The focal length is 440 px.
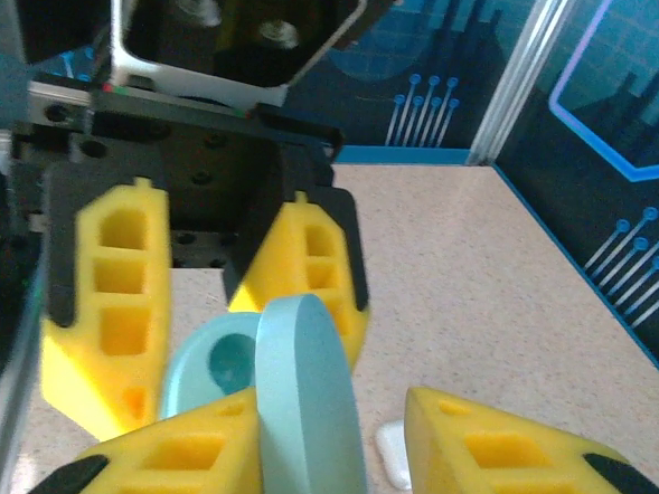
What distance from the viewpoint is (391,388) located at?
1.524 feet

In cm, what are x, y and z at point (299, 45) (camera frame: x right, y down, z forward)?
(-0.7, -4.6, 9.9)

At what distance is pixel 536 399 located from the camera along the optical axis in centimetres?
48.5

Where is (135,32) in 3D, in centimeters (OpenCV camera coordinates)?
(-4.0, -4.4, 9.0)

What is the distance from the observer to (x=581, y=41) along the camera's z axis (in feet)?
2.223

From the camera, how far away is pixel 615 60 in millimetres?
620

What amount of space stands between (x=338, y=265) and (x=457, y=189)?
26.86 inches

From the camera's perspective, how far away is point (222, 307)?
19.73 inches

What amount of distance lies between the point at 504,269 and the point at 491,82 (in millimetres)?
379

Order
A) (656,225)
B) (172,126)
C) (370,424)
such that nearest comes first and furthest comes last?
(172,126) < (370,424) < (656,225)

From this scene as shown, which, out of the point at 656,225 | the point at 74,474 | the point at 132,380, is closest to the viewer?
the point at 74,474

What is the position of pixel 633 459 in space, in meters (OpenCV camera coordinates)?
(0.321, 0.225, 0.452)

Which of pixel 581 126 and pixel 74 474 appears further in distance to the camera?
pixel 581 126

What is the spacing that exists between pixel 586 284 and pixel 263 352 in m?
0.689

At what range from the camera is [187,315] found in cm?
48.6

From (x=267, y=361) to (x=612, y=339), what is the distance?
2.087 feet

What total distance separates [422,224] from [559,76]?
349 millimetres

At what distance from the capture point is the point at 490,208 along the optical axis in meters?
0.742

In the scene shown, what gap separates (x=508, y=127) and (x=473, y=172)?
0.120 m

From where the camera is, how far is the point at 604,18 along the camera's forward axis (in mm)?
635

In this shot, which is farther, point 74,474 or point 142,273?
point 142,273

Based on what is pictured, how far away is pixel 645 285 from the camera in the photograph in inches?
23.24

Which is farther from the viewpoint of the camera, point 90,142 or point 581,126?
point 581,126
